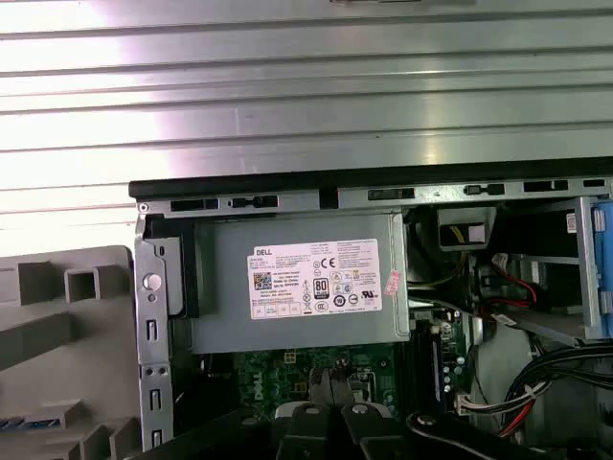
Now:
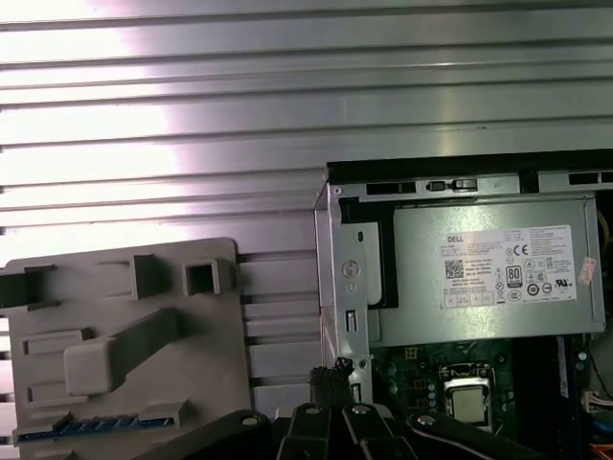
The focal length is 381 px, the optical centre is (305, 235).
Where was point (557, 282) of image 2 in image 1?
[364, 293]
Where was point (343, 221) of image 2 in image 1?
[146, 237]
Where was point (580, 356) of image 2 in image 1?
[459, 360]
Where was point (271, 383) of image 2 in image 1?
hidden
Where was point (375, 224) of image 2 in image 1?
[177, 239]
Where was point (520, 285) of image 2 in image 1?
[327, 296]
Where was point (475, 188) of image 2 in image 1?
[275, 204]
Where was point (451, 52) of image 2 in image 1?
[343, 63]
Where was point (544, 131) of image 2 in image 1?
[434, 141]
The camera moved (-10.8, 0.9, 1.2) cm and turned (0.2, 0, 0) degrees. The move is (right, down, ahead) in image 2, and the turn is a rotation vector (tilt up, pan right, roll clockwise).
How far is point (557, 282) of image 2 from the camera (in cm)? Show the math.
Match in image 1: (364, 293)
Lens distortion: small
Without the rotation = (364, 293) rotated by (-0.2, 0, 0) degrees = (364, 294)
Shift in x = 364 - 557 = -193 px
Pixels from centre = 364 - 305 = 59 px
Depth = (focal length * move right - pixels from centre * move ahead) / shift = (381 * (-10.8) - 59 * 1.2) / (-193) = (-4114.8 - 70.8) / (-193) = -4185.6 / (-193) = 21.7 cm
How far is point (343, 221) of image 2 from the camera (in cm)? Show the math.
Match in image 1: (146, 237)
Lens distortion: small
Without the rotation = (146, 237) rotated by (-0.2, 0, 0) degrees = (146, 238)
Shift in x = 146 - 343 = -197 px
Pixels from centre = 146 - 305 = -159 px
Depth = (focal length * move right - pixels from centre * move ahead) / shift = (381 * (-10.8) - (-159) * 1.2) / (-197) = (-4114.8 - (-190.8)) / (-197) = -3924 / (-197) = 19.9 cm
